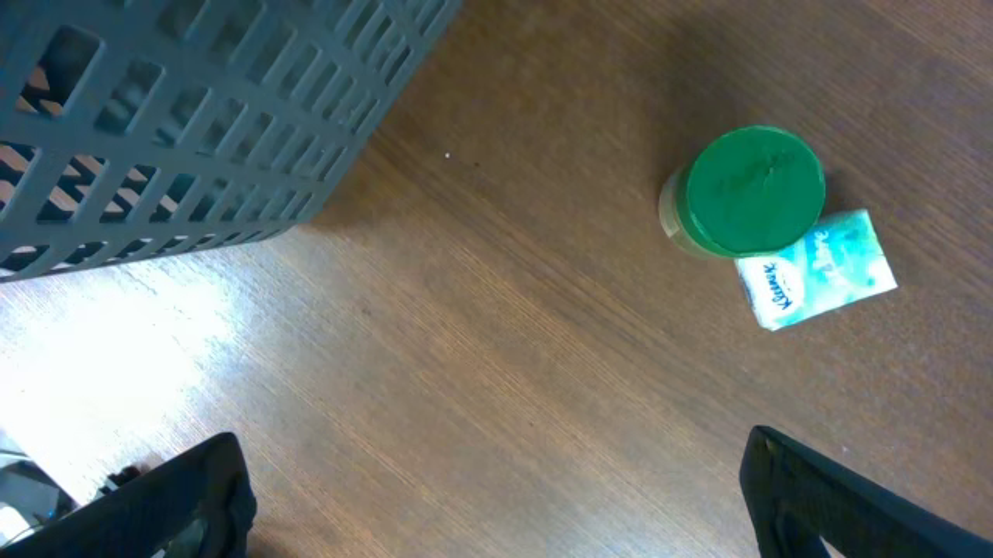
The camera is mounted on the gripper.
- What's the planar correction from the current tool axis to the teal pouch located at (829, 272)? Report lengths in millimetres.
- To line the gripper up with the teal pouch located at (829, 272) in its own frame, it should move 197 mm right and 54 mm down.
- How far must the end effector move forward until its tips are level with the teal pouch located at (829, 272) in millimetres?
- Roughly 199 mm.
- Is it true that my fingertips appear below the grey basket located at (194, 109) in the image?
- Yes.
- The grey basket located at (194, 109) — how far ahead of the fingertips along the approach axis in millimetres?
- Approx. 120 mm.
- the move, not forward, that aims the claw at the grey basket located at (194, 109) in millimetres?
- Needs 110 mm left and 48 mm up to point at the grey basket located at (194, 109).
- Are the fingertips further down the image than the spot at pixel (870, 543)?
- No.
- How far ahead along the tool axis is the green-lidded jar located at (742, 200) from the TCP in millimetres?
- Something like 174 mm.
